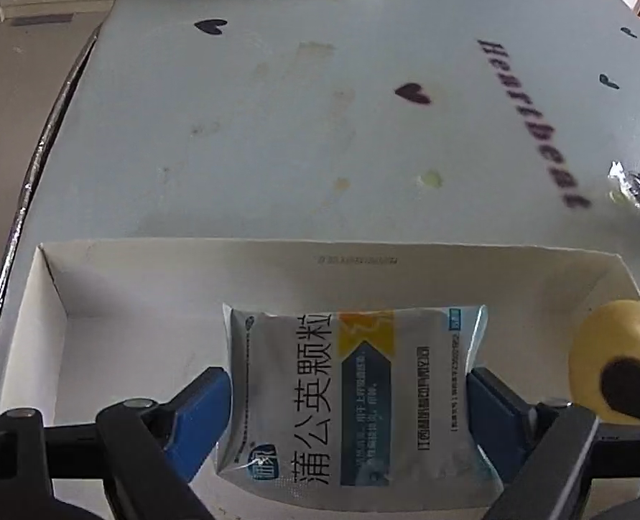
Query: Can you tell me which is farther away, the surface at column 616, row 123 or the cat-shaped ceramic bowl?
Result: Not visible.
Query: Find the pale blue medicine sachet. Give the pixel, then the depth in centimeters.
Result: column 349, row 405, 15.0cm
Query: Going by depth from the camera, is the surface at column 161, row 376 the nearer one relative to the yellow toy?
Result: No.
